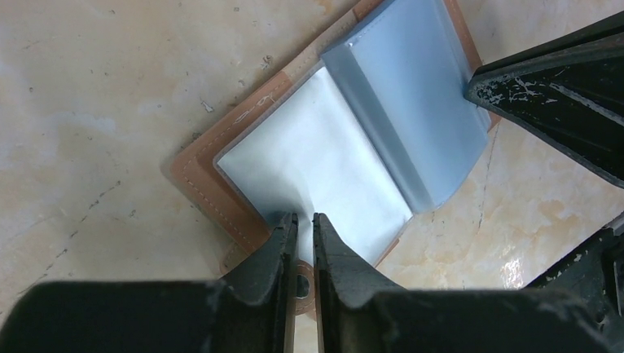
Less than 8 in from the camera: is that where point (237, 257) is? Yes
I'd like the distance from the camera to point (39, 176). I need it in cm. Approximately 11.4 cm
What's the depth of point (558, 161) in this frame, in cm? Approximately 24.5 cm
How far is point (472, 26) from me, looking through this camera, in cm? Approximately 19.4 cm
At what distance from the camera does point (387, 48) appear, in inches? Approximately 5.9 in
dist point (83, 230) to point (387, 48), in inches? Approximately 5.4 in
